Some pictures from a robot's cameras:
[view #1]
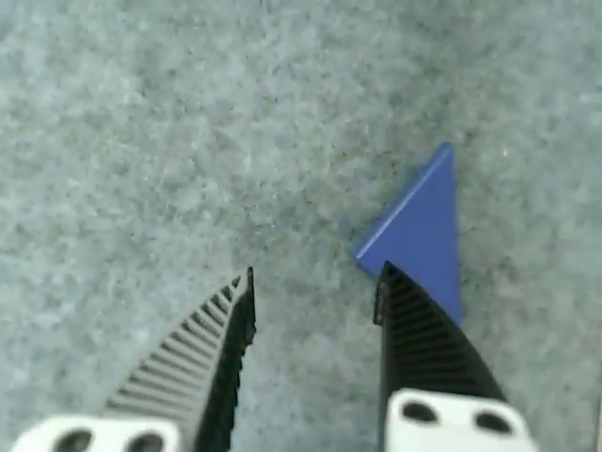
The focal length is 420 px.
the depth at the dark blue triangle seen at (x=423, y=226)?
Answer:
13.8 cm
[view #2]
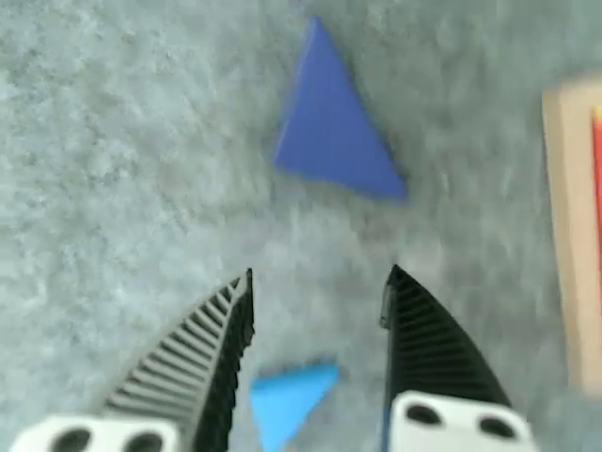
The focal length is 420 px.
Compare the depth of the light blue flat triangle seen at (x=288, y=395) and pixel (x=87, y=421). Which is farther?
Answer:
The light blue flat triangle seen at (x=288, y=395)
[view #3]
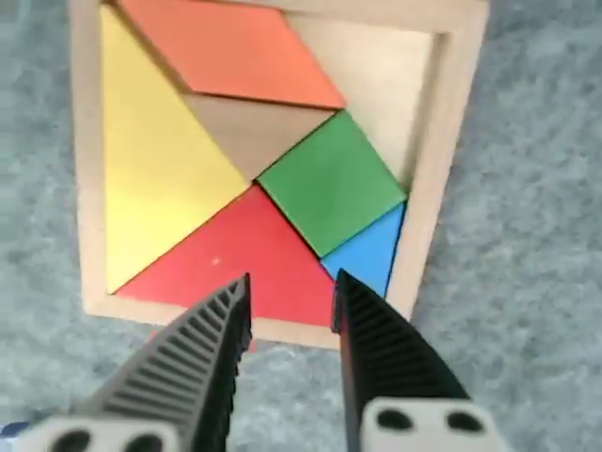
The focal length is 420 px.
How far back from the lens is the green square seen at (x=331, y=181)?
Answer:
13.7 cm
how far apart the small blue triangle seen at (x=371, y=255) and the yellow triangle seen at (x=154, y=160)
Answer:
7.9 cm
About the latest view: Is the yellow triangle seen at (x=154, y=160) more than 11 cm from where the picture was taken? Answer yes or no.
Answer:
Yes
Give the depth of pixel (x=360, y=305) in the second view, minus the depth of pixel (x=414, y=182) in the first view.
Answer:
2.2 cm
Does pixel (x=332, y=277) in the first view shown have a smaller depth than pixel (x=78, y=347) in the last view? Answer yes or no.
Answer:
Yes
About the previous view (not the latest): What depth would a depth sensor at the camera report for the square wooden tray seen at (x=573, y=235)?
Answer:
14.6 cm
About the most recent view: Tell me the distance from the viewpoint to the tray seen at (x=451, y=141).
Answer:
13.3 cm
